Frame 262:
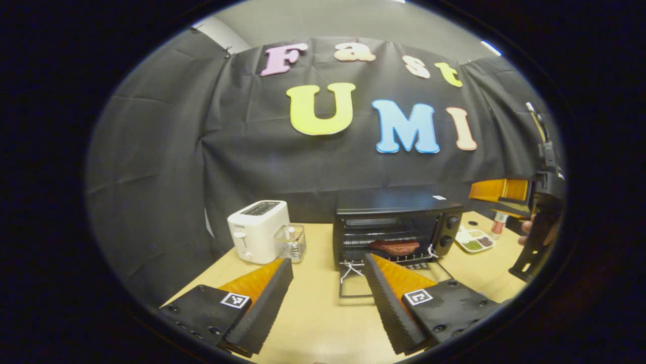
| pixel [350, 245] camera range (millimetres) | 460 |
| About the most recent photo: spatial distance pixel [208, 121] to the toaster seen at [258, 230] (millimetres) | 763 |
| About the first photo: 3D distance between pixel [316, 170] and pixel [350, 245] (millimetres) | 433 |
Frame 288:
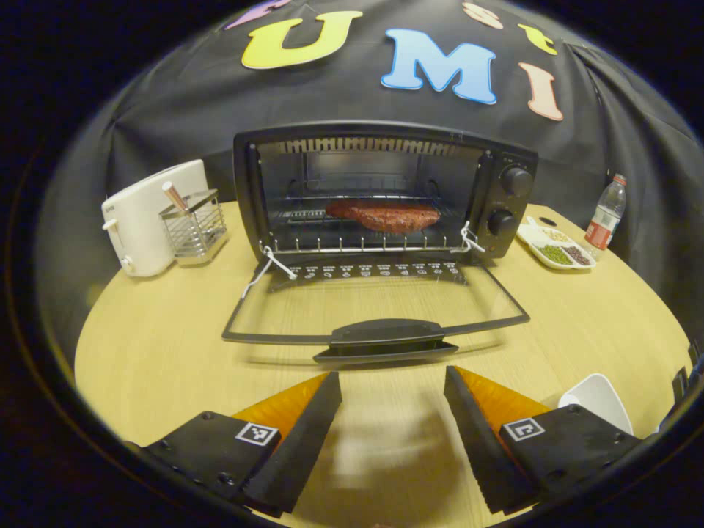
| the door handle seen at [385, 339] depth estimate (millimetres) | 172 |
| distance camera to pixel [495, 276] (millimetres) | 300 |
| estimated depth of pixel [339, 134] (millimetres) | 198 |
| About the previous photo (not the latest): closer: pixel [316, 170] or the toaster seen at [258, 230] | toaster seen at [258, 230] |
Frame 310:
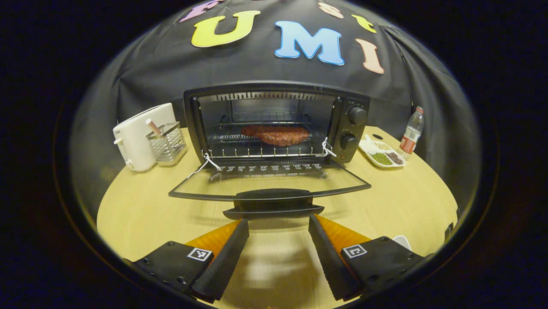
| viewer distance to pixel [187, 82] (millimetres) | 448 |
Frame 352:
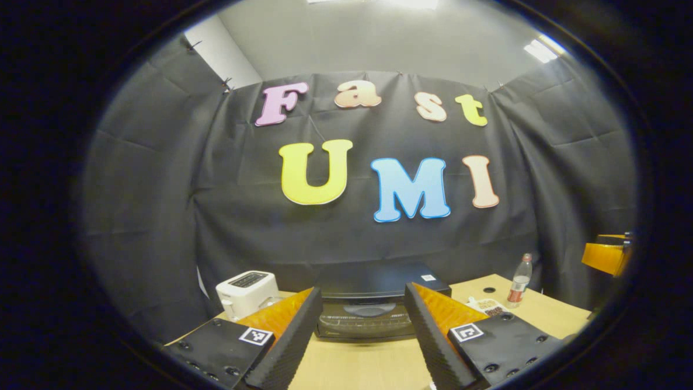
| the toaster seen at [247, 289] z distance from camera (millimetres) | 439 |
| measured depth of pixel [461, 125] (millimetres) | 892 |
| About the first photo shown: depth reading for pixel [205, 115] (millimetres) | 639 |
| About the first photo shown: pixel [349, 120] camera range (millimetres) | 713 |
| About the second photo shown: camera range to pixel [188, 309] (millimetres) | 264 |
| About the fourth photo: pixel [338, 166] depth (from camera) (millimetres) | 869 |
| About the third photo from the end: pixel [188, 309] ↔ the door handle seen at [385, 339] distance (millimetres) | 274 |
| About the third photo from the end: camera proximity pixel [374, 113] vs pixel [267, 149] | pixel [267, 149] |
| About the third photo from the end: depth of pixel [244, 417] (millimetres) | 80 |
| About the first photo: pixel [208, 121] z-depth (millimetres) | 668 |
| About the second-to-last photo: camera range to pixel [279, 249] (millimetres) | 154 |
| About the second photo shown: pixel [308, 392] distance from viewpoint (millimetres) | 115 |
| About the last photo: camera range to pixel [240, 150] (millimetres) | 884 |
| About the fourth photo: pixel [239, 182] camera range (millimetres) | 848 |
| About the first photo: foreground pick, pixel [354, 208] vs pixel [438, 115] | pixel [354, 208] |
